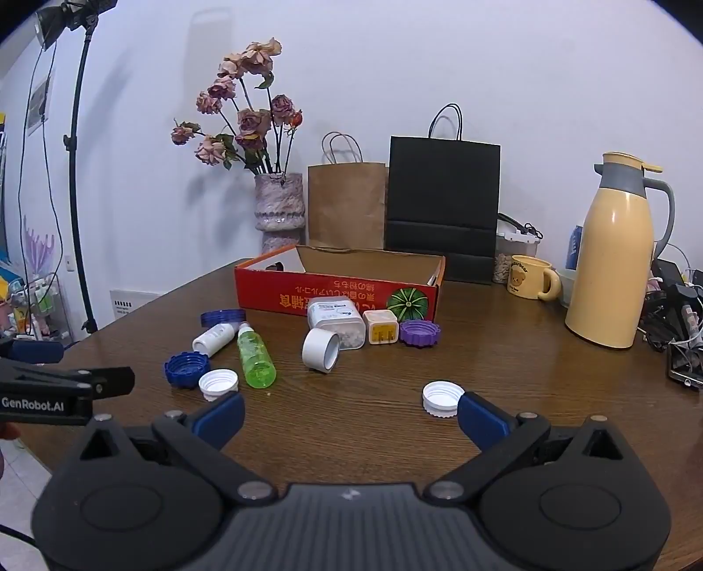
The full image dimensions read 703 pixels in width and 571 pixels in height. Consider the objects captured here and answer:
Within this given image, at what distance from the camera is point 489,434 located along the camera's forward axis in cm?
9.9

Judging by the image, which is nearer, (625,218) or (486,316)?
(625,218)

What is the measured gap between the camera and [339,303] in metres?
0.43

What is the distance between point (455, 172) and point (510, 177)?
19.4cm

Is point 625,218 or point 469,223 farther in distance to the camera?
point 469,223

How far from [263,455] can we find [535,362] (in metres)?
0.34

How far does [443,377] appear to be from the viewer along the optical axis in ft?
1.15

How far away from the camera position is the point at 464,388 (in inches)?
13.07

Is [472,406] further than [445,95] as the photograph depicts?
No

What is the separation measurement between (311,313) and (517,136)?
2.304ft

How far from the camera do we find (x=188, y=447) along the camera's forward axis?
0.07 m

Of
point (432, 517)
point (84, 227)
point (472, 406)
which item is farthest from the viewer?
point (84, 227)

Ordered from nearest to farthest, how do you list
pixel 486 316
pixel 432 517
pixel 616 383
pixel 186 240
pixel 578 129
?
pixel 432 517, pixel 616 383, pixel 486 316, pixel 578 129, pixel 186 240

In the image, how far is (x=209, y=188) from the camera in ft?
2.94

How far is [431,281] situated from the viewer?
643 millimetres

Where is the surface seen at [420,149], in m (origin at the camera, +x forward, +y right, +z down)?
(0.648, 0.149, -0.373)

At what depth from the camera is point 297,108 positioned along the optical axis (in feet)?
2.48

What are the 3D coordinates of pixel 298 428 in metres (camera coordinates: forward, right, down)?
(0.272, -0.047, 0.097)

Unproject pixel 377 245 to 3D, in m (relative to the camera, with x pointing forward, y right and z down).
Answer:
(0.783, 0.059, -0.176)

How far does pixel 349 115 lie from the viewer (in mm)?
741

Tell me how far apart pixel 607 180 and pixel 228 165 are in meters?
0.80

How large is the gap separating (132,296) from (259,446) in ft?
4.01

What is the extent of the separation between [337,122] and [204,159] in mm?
357
